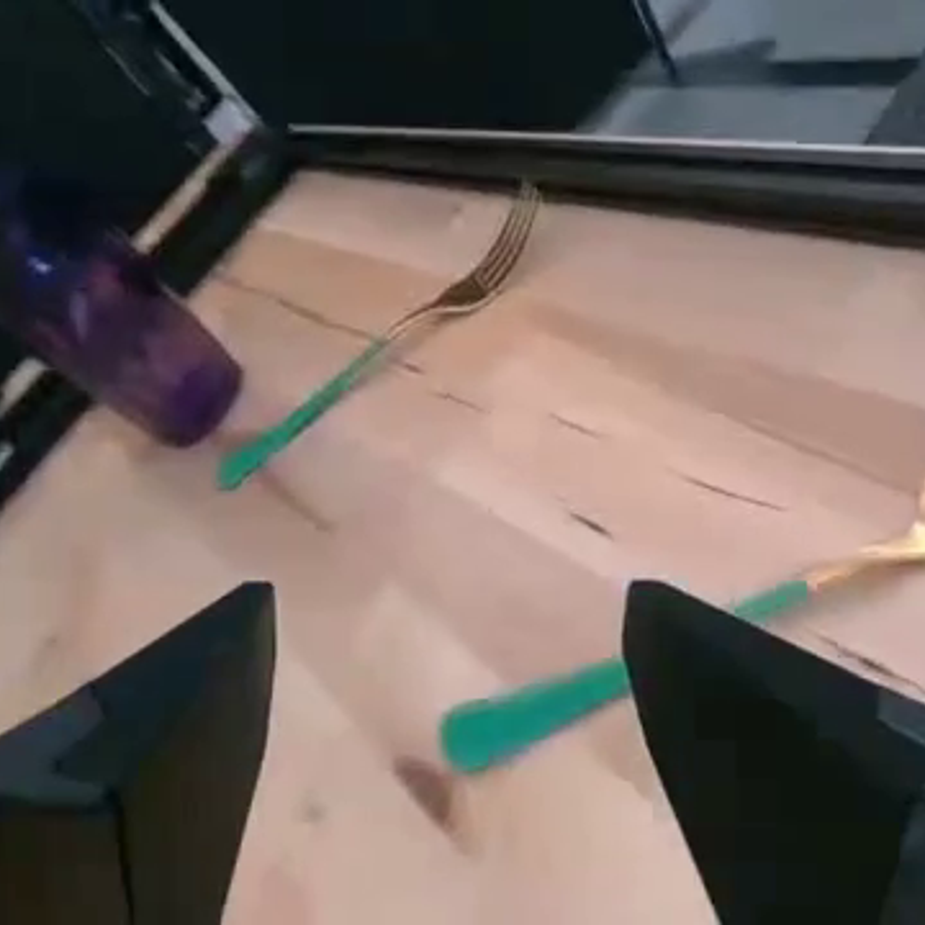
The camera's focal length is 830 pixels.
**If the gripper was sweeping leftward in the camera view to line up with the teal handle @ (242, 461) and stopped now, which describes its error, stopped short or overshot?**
stopped short

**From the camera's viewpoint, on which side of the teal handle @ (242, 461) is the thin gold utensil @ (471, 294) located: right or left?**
right

